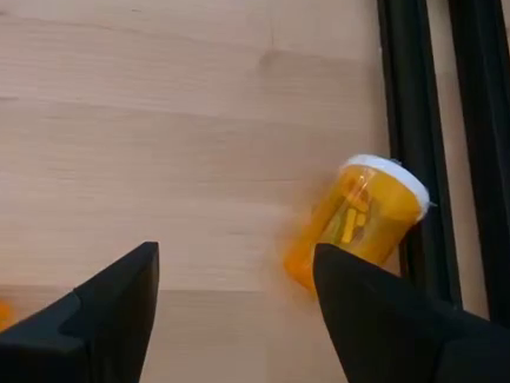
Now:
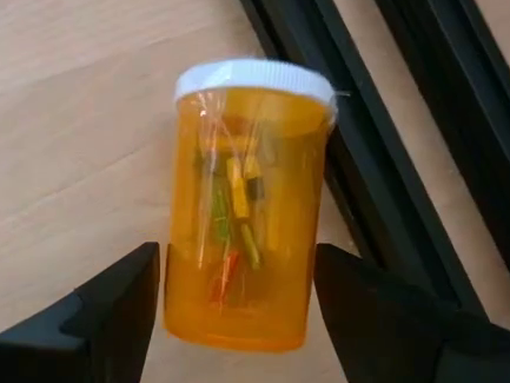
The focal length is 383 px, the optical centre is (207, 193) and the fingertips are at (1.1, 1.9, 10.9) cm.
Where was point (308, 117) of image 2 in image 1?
[406, 210]
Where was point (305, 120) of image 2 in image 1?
[404, 212]
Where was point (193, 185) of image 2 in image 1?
[329, 214]
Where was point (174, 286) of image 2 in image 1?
[298, 256]
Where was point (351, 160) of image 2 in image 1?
[420, 240]
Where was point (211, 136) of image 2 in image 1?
[355, 193]
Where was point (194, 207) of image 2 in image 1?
[325, 225]
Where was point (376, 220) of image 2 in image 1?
[421, 273]
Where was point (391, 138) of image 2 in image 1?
[449, 238]
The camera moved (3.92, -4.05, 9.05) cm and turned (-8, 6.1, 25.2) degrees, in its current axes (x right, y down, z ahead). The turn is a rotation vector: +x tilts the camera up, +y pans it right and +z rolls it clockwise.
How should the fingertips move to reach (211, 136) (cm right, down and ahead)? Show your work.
Same point in image 1: (355, 193)
Lens distortion: small
With the camera's turn undone = (355, 193) rotated by (8, -6.1, -25.2) degrees = (288, 88)
Parallax in x = 288 - 211 = 77 px
Pixels from centre = 288 - 207 = 81 px
Depth = (focal length · move right - pixels from centre · move ahead) / parallax = (383 · 3.92 - 81 · 9.05) / 77 = (1501.36 - 733.05) / 77 = 768.31 / 77 = 10.0 cm
Right of the camera = (x - centre x) · depth / focal length = (211 - 207) · 10.0 / 383 = 0.1 cm
Down from the camera = (y - centre y) · depth / focal length = (136 - 193) · 10.0 / 383 = -1.5 cm
Offset = (right, down, depth) - fingertips = (0.1, -1.5, 10.0) - (1.1, 1.9, 10.9) = (-1.0, -3.4, -0.9) cm
Between the fingers? no
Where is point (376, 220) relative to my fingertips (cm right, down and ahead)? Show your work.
Same point in image 1: (421, 273)
Lens distortion: small
With the camera's turn undone = (421, 273) rotated by (8, -6.1, -25.2) degrees = (372, 133)
Parallax in y = 133 - 220 = -87 px
Pixels from centre = 133 - 193 = -60 px
Depth = (focal length · move down - pixels from centre · move ahead) / parallax = (383 · (-4.05) - (-60) · 9.05) / (-87) = (-1551.15 - (-543)) / (-87) = -1008.15 / (-87) = 11.6 cm
Right of the camera = (x - centre x) · depth / focal length = (376 - 207) · 11.6 / 383 = 5.1 cm
Down from the camera = (y - centre y) · depth / focal length = (220 - 193) · 11.6 / 383 = 0.8 cm
Offset = (right, down, depth) - fingertips = (5.1, 0.8, 11.6) - (1.1, 1.9, 10.9) = (4.0, -1.1, 0.7) cm
Between the fingers? maybe
